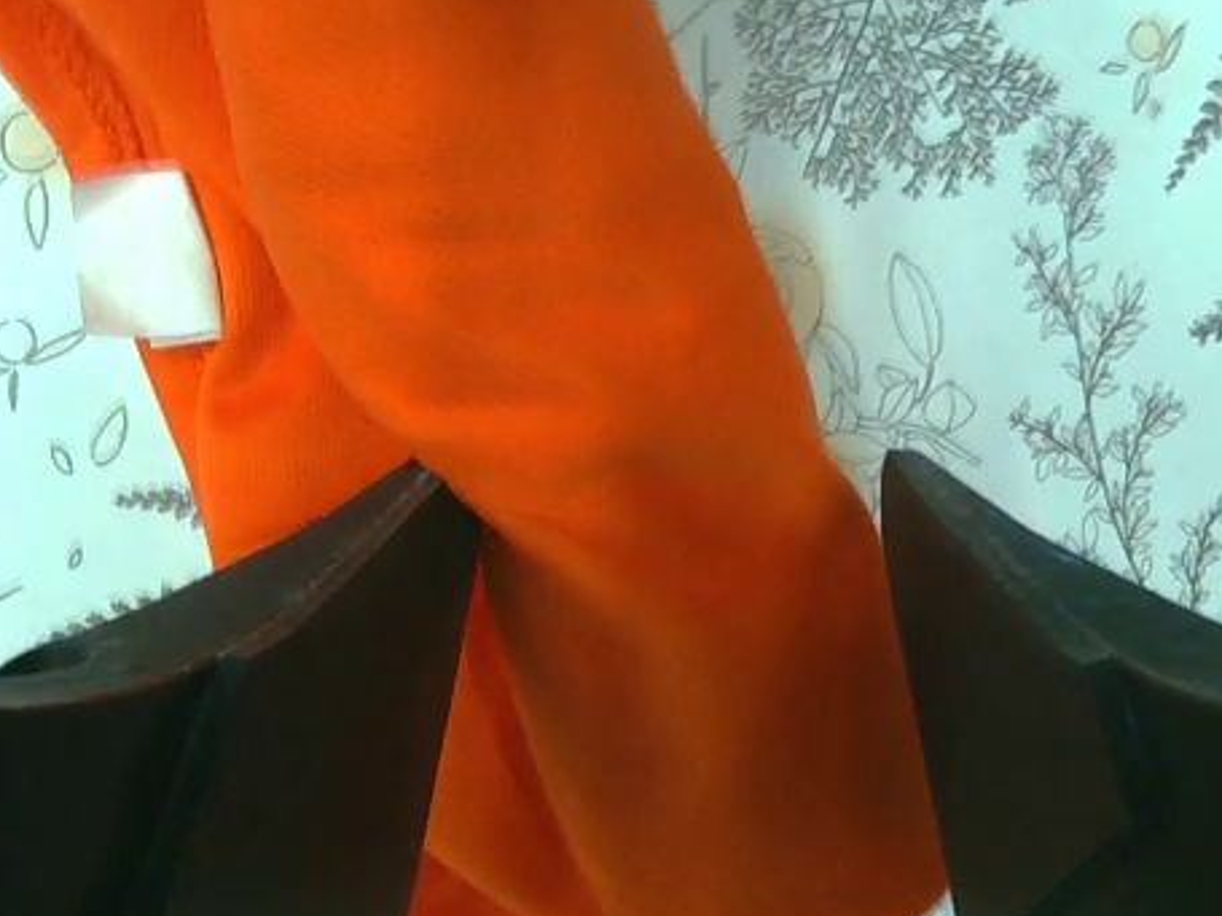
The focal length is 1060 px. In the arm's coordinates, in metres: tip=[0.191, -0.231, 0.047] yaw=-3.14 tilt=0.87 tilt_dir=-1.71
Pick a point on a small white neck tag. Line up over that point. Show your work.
Small white neck tag: pixel (146, 256)
Where the gripper would land: (678, 467)
Gap right in the picture ~ -0.078 m
Gap up in the picture ~ 0.030 m
Picture right, in the arm's axes = (cos(yaw), sin(yaw)) = (cos(-3.14), sin(-3.14)) = (-1.000, -0.002)
Picture up, in the arm's axes = (-sin(yaw), cos(yaw)) = (0.002, -1.000)
Move = gap right * picture right + gap up * picture up = -0.078 * (-1.000, -0.002) + 0.030 * (0.002, -1.000) = (0.078, -0.030) m
New position = tip + move = (0.191, -0.231) + (0.078, -0.030) = (0.269, -0.261) m
Length of the move = sqrt(0.078**2 + (-0.030)**2) = 0.084 m
Already lined up (within 0.02 m)? 0.084 >= 0.02, so no
